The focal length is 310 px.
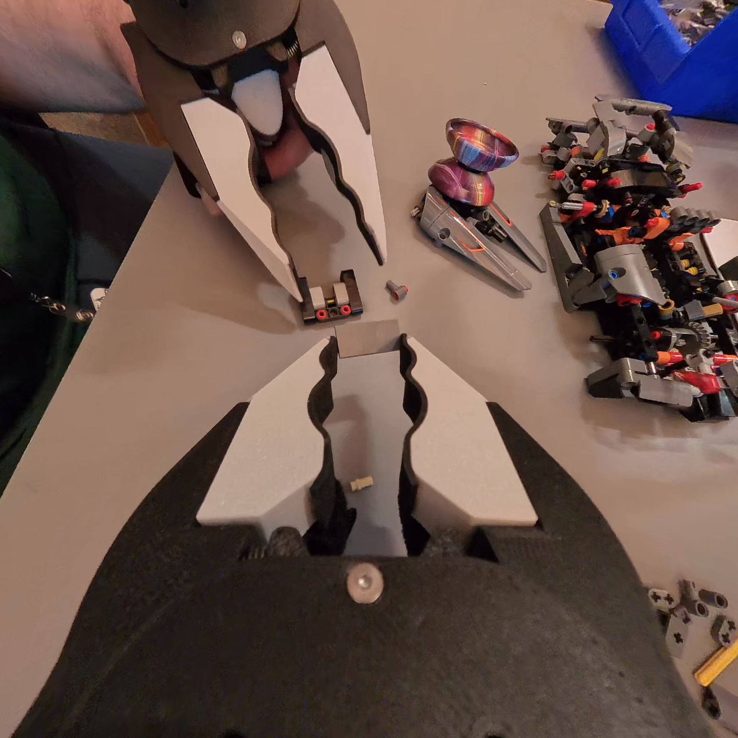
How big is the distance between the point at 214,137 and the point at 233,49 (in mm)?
36

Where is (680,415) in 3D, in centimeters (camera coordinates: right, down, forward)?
(21.2, 3.2, 21.0)

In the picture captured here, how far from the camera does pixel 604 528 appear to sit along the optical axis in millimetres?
62

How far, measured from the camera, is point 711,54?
0.30m

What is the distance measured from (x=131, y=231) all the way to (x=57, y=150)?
0.406 feet

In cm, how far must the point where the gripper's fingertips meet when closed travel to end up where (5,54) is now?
31.7

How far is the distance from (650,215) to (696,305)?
0.251 feet

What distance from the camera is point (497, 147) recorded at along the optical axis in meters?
0.23

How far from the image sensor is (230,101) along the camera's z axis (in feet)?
0.53

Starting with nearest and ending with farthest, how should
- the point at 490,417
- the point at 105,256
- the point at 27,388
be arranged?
the point at 490,417
the point at 27,388
the point at 105,256

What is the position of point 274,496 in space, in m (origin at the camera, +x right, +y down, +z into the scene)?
(-0.020, 0.027, 0.066)

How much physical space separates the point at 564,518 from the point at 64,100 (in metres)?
0.39

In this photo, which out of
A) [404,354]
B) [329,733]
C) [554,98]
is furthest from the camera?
[554,98]

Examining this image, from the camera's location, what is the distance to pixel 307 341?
7.92 inches

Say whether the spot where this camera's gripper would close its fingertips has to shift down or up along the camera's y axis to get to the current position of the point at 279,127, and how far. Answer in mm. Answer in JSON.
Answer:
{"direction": "up", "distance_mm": 128}

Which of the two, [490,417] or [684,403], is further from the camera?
[684,403]

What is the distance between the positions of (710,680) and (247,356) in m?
0.29

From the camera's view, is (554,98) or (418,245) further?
(554,98)

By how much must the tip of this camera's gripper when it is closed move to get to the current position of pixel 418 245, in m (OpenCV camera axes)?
(0.038, -0.081, 0.089)

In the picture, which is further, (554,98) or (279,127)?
(554,98)

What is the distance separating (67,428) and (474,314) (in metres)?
0.26

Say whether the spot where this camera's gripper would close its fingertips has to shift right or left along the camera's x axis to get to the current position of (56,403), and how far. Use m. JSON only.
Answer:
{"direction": "left", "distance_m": 0.172}

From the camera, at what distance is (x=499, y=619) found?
45 mm

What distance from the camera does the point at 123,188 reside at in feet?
0.97

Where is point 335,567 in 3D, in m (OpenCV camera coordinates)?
(-0.005, 0.033, 0.051)

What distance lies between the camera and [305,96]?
0.15 meters

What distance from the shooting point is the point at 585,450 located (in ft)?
0.64
